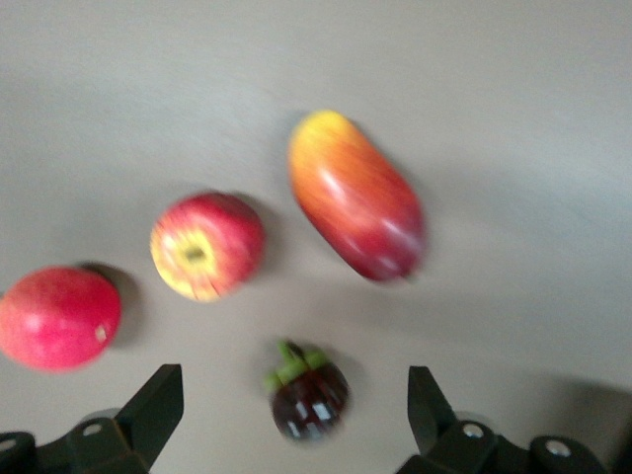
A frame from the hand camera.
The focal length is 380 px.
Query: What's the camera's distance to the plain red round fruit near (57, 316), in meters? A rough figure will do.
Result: Depth: 0.26 m.
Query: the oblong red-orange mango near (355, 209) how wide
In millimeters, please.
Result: Approximately 61 mm.
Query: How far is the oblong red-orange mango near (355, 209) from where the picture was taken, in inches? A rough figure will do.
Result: The camera is 9 in from the oblong red-orange mango near (355, 209).
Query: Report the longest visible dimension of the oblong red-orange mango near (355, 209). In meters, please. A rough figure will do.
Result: I'd say 0.12 m.
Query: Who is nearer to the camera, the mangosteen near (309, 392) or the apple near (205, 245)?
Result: The apple, by the look of it.
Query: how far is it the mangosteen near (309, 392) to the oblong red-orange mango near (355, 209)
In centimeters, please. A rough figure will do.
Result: The distance is about 14 cm.
